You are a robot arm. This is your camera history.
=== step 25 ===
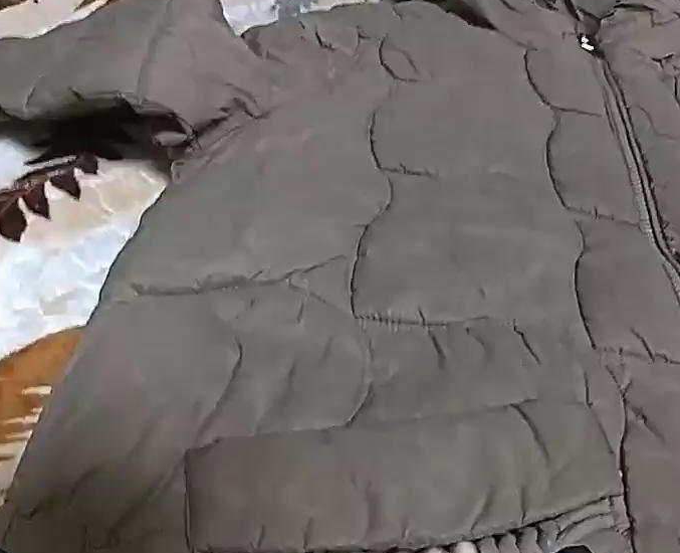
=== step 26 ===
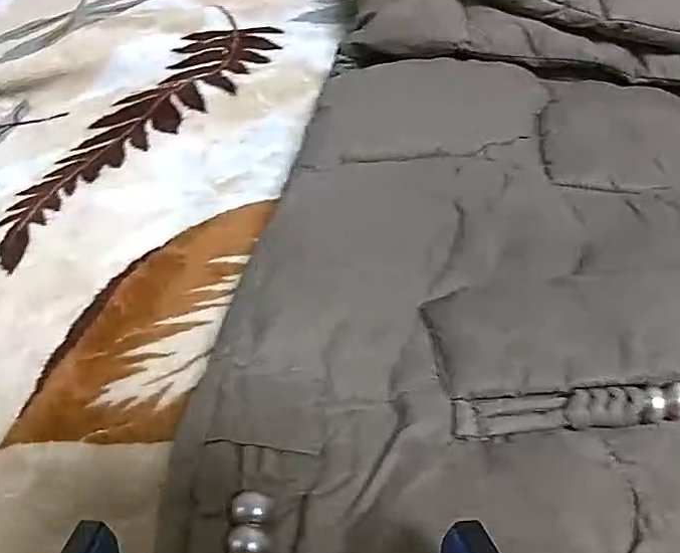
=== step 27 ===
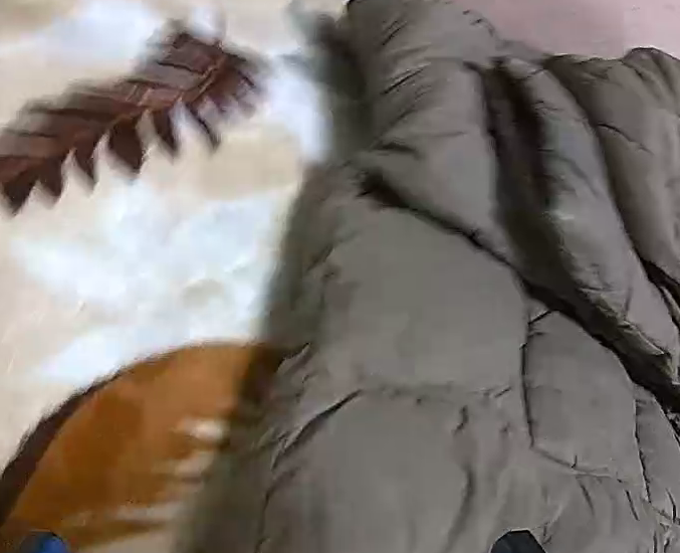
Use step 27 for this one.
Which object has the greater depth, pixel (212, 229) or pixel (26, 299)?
From the camera's viewpoint, the farther of pixel (212, 229) and pixel (26, 299) is pixel (212, 229).
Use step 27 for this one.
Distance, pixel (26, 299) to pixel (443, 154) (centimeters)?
The straight-line distance between pixel (26, 299) and pixel (443, 154) is 17.9 cm.
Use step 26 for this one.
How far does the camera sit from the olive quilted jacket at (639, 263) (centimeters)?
The distance between the camera and the olive quilted jacket at (639, 263) comes out to 19.8 cm.
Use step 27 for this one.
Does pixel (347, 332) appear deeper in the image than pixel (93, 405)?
yes
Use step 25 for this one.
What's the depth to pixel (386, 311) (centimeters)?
Pixel (386, 311) appears at a camera distance of 23.3 cm.
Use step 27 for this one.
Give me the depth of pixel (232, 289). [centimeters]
The range from the camera to pixel (232, 289) is 22.0 cm.
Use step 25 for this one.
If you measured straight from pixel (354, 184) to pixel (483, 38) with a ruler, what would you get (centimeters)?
The vector from pixel (354, 184) to pixel (483, 38) has a length of 20.5 cm.
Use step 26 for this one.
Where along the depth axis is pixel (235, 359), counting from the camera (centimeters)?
The camera is separated from pixel (235, 359) by 17.8 cm.
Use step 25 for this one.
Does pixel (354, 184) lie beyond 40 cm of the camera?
no
